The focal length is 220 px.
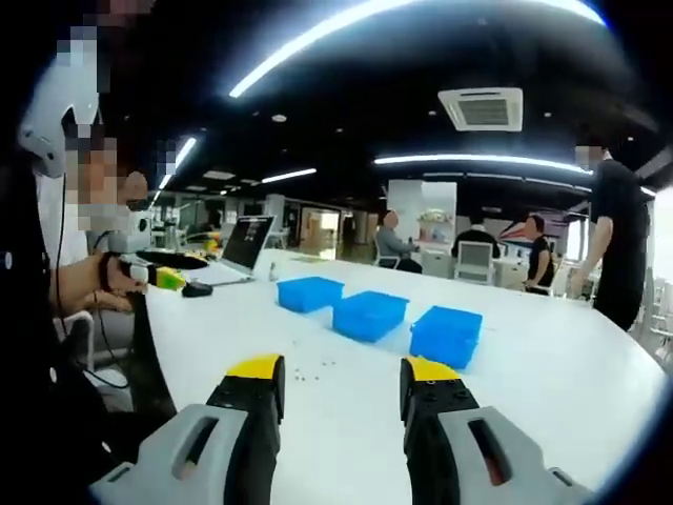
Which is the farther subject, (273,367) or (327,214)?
(327,214)

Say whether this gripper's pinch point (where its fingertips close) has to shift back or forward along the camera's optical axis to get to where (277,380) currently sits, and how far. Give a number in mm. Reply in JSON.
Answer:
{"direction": "back", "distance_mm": 45}

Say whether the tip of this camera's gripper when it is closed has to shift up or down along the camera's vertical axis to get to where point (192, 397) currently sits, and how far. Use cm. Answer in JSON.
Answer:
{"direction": "down", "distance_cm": 11.9}

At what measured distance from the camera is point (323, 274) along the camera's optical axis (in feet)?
3.295

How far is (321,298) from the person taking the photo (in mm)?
567

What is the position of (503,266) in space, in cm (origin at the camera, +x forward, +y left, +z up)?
(236.6, -213.2, -15.3)

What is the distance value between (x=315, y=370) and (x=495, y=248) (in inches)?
105.50

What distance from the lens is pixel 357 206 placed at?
4.589 metres

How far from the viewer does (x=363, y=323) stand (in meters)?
0.411

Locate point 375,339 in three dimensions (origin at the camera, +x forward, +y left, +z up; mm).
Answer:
(402, -66, -161)

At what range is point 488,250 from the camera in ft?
7.185

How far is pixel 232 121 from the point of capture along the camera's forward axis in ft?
8.955

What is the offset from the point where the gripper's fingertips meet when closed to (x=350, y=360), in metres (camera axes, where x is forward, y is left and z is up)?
(0.208, -0.004, -0.117)

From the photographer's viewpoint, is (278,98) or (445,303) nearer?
(445,303)

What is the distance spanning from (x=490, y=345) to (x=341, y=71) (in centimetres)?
250.5

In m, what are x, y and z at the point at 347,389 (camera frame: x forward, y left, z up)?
(0.259, -0.008, -0.181)

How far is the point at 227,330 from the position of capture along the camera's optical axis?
378mm

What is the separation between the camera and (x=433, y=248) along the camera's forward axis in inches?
150.20

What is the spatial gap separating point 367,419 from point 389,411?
0.100 ft

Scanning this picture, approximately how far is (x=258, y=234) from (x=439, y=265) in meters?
2.810

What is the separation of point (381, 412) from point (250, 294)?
1.709 feet

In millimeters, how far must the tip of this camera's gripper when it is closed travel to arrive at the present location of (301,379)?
199

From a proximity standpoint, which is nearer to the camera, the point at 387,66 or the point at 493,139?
the point at 387,66

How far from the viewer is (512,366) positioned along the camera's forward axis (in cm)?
27.4

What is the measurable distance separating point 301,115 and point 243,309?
120.99 inches

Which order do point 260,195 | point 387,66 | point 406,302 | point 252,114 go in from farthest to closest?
1. point 260,195
2. point 252,114
3. point 387,66
4. point 406,302

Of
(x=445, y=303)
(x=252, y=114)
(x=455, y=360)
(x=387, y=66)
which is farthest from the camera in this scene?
(x=252, y=114)
